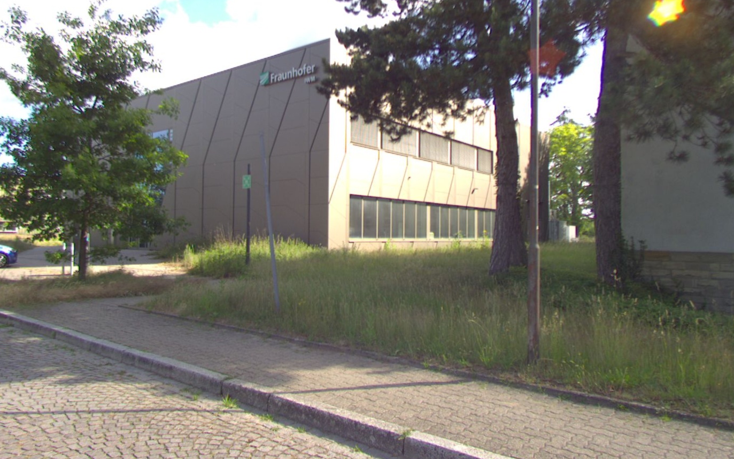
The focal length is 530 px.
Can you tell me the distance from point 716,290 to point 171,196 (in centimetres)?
2682

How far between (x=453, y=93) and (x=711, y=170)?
973 centimetres

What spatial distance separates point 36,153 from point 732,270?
58.4 ft

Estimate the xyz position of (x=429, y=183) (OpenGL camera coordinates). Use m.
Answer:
(3.50, 2.60, -31.06)

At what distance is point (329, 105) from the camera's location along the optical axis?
79.3 feet

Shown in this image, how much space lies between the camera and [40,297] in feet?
33.2

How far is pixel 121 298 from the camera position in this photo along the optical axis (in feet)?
36.3

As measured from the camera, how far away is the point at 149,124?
1243 cm

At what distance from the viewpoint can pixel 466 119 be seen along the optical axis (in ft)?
32.5

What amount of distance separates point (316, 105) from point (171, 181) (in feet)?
41.3

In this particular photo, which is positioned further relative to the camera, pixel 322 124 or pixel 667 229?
pixel 322 124

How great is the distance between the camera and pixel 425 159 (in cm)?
3106

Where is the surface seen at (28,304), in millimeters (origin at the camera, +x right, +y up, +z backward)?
(-6571, -1422, -9846)

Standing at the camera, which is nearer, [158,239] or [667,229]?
[158,239]

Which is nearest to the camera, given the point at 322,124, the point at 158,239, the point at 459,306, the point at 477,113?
the point at 459,306

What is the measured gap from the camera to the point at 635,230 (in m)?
16.8

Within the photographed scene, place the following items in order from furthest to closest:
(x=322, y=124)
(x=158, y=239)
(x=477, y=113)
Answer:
(x=322, y=124)
(x=158, y=239)
(x=477, y=113)

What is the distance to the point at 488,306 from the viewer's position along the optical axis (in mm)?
8968

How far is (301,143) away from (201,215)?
8.27m

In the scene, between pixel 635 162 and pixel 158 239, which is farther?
pixel 635 162

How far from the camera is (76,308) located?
9445mm

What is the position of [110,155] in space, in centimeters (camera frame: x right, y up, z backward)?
(-699, 197, -1397)

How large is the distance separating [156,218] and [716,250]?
1526 cm
